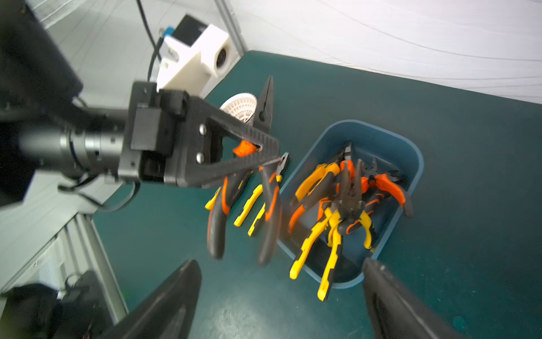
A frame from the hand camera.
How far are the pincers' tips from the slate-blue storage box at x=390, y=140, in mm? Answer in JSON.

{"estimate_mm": 302}

